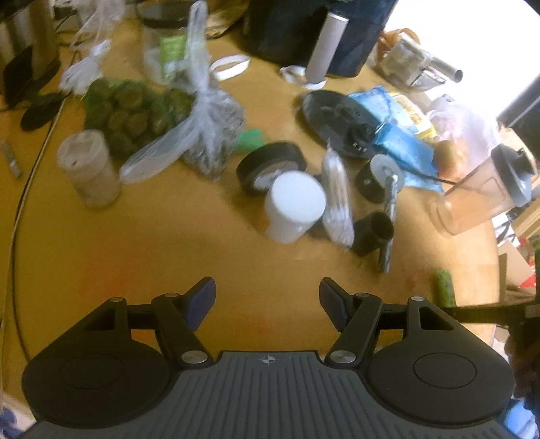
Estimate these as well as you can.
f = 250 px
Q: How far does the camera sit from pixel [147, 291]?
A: 169 millimeters
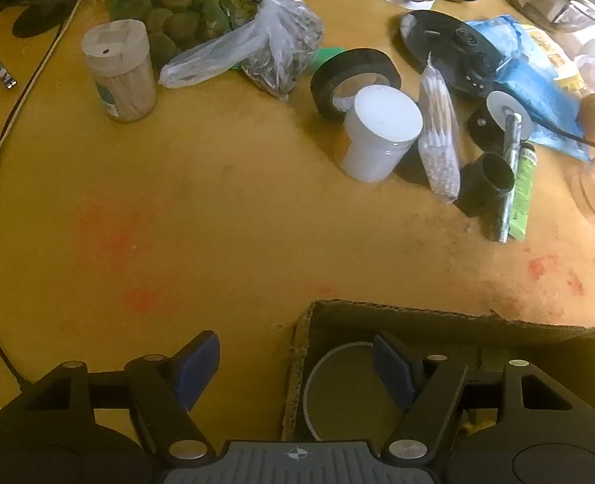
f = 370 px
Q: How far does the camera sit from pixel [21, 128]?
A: 226 millimeters
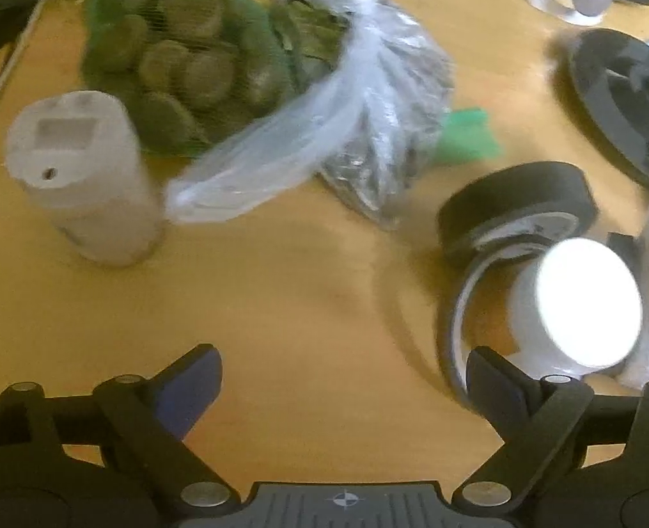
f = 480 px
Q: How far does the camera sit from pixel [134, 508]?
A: 56 millimeters
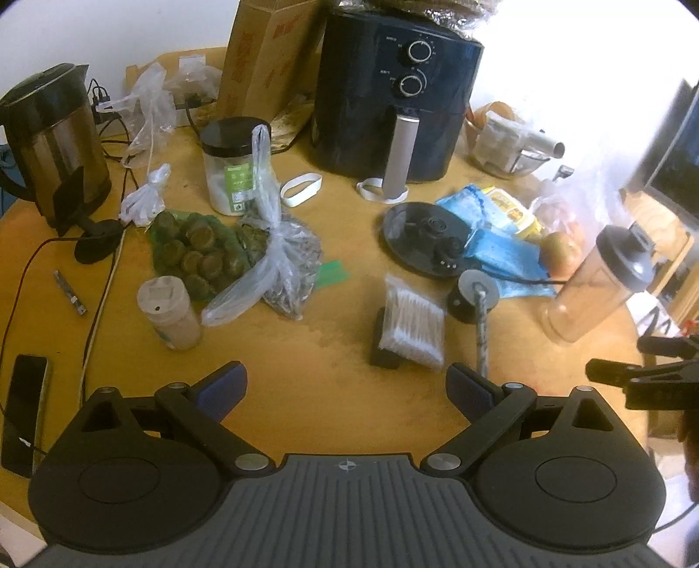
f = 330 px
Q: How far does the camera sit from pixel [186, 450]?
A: 62 millimeters
